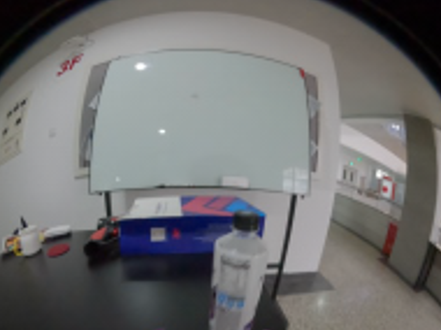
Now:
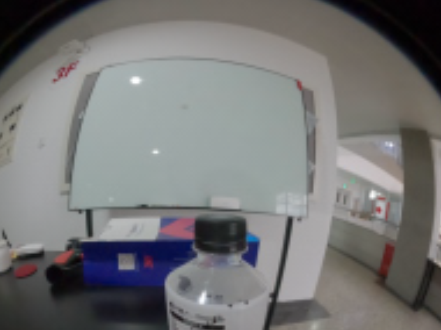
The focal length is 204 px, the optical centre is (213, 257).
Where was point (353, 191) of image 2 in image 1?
[360, 169]
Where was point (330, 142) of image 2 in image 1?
[333, 125]
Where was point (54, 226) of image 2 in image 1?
[70, 209]
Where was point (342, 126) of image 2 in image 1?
[347, 107]
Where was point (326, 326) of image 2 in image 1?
[329, 298]
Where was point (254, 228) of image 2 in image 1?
[260, 204]
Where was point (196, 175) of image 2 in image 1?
[207, 157]
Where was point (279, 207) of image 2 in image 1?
[286, 184]
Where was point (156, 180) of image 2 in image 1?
[172, 162]
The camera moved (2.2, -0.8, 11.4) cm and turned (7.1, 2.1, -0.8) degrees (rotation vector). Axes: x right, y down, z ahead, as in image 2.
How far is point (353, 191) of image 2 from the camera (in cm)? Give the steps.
In image 1: (360, 169)
Lens distortion: too large to triangulate
Depth by eye ≈ 390.8 cm
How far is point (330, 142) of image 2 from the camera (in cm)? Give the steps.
In image 1: (333, 125)
Lens distortion: too large to triangulate
Depth by eye ≈ 128.4 cm
